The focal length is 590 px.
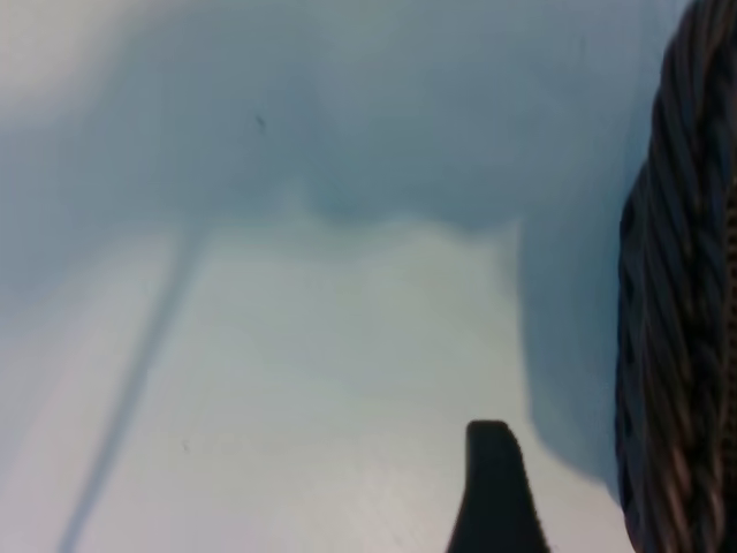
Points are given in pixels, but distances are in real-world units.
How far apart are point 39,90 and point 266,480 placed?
14.6 centimetres

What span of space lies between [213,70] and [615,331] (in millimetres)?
154

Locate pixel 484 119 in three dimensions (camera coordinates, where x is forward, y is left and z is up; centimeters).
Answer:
(18.9, -3.4, 4.5)

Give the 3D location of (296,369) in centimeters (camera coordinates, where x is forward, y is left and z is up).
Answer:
(19.4, 2.6, -3.5)

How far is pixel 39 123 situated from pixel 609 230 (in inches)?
7.31

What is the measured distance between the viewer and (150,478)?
19.8cm

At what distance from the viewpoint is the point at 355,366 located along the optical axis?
194 mm

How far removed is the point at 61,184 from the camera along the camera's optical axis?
0.634 feet

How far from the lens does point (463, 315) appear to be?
0.192 meters

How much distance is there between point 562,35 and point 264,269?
0.120 metres

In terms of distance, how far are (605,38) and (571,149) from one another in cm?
3.5

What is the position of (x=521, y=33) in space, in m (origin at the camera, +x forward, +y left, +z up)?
(0.188, -0.046, 0.071)

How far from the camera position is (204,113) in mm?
191

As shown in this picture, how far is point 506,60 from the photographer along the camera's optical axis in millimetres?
188

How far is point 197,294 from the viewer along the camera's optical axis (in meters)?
0.194

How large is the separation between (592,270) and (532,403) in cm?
4.7

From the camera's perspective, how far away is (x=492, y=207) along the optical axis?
0.191 metres

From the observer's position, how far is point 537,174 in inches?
7.47
